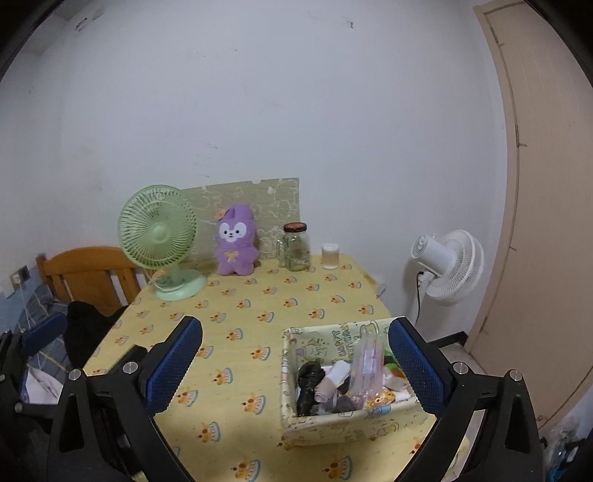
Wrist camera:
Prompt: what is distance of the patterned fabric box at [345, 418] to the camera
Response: around 7.3 in

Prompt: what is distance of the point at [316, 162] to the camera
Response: around 27.8 in

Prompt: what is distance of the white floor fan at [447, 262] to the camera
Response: around 26.1 in

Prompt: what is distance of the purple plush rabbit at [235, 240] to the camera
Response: around 26.8 in

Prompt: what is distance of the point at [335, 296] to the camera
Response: around 22.6 in

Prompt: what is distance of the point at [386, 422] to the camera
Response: around 8.0 in

